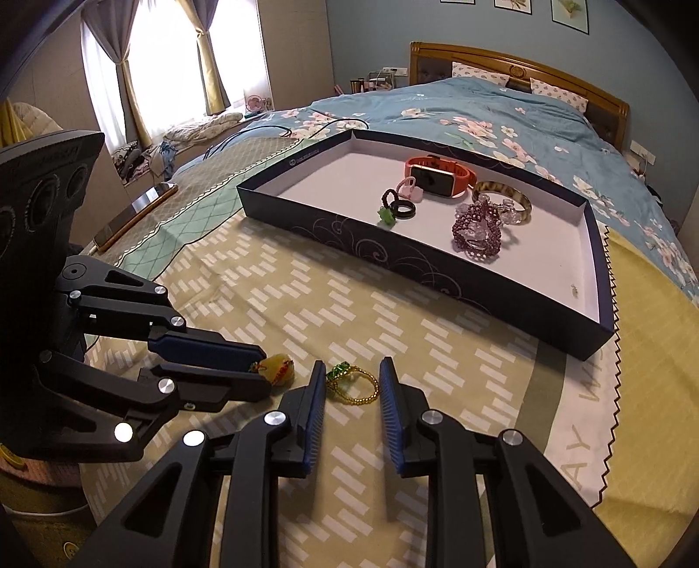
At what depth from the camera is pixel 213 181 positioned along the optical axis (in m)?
0.306

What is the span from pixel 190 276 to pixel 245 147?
0.335 metres

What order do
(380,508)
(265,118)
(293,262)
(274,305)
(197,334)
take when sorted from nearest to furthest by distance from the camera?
(380,508), (197,334), (274,305), (293,262), (265,118)

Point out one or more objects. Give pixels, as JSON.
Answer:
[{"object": "gold bead ring", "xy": [352, 384]}]

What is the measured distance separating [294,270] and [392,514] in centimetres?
15.6

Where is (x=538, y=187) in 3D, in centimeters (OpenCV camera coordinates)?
(19.7, -12.1, 21.2)

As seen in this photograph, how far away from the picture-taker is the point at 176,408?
84 mm

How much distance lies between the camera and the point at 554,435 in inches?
3.73

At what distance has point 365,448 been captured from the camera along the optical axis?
10.7cm

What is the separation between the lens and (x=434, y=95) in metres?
1.084

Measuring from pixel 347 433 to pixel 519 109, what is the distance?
70.26 inches

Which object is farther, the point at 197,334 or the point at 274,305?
the point at 274,305

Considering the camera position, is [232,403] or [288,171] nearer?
[232,403]

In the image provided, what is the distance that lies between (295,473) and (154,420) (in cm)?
5.5

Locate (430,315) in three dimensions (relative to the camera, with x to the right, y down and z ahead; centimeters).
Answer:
(4.6, 0.7, 14.9)

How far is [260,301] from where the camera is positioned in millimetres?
165

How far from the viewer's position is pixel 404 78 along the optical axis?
5.734ft

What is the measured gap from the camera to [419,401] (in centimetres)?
9.0
